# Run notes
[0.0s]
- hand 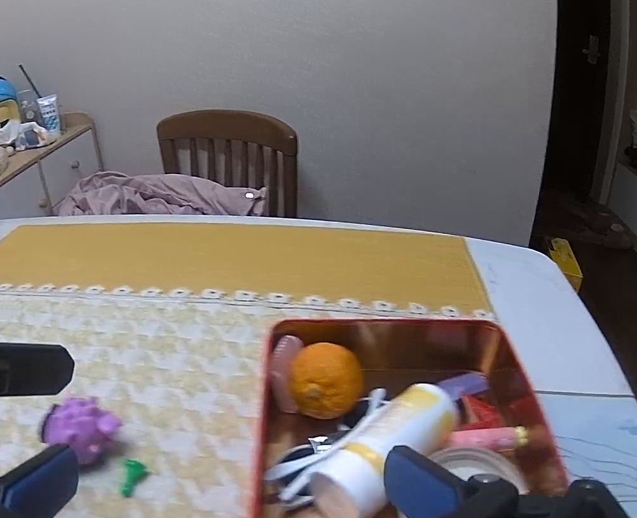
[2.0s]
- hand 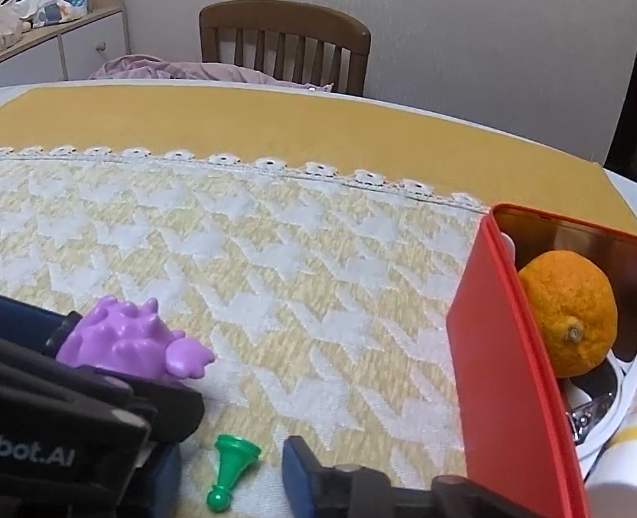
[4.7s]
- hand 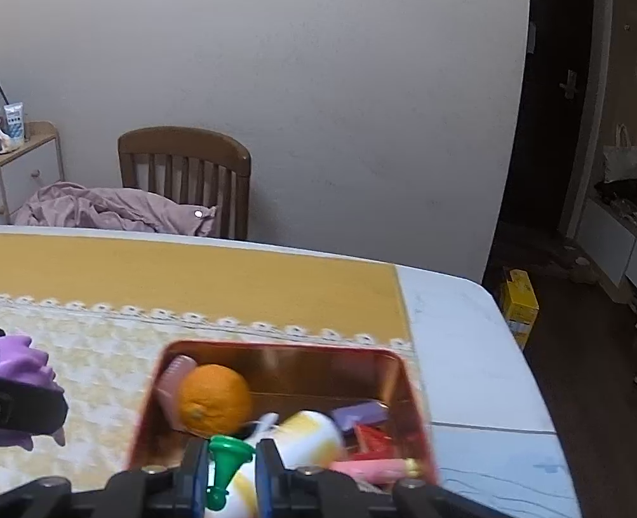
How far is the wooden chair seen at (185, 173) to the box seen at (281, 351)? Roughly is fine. 996 millimetres.
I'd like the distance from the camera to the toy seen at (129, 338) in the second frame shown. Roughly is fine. 143 millimetres.
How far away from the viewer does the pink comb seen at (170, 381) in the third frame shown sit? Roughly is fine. 320 millimetres.
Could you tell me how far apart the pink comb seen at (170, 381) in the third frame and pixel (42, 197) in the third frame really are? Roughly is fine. 984 millimetres.
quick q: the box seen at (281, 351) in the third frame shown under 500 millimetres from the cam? Yes.
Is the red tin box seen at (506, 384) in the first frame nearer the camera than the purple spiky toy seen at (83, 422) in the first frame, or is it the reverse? The purple spiky toy.
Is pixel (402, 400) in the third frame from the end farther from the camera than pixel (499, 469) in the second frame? Yes.
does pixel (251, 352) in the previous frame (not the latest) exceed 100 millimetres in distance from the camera Yes.
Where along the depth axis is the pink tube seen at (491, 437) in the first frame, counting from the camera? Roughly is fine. 287 millimetres.
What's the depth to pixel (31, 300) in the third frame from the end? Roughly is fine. 476 millimetres.
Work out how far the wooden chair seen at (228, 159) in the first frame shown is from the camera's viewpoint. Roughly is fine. 1257 millimetres.
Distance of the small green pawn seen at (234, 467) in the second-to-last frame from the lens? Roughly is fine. 149 millimetres.
